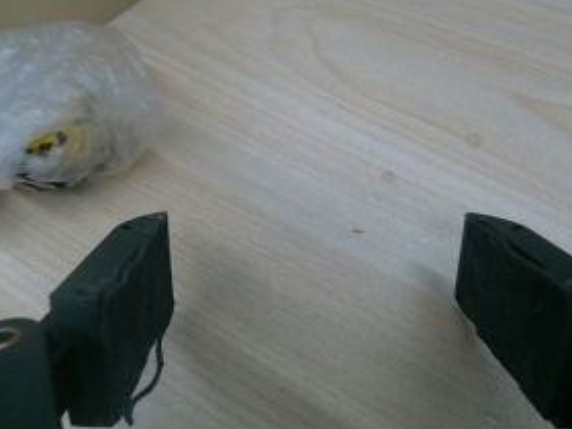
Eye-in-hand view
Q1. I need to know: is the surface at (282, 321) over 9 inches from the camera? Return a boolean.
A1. false

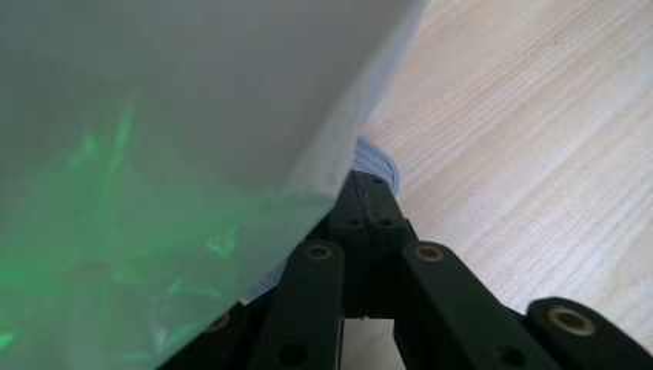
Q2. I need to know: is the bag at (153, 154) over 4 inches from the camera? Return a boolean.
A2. true

